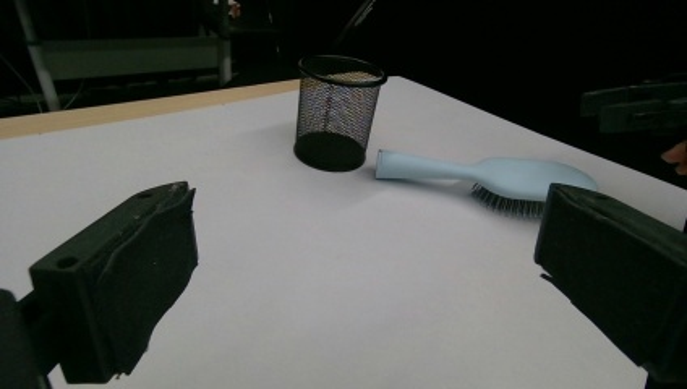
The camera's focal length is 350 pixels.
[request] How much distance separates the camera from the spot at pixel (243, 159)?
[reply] 37.1 cm.
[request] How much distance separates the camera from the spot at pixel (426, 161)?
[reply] 36.8 cm.
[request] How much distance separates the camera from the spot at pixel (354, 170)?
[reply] 38.8 cm.
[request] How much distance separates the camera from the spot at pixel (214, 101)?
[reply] 51.9 cm.
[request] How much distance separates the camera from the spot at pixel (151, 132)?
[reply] 38.7 cm.
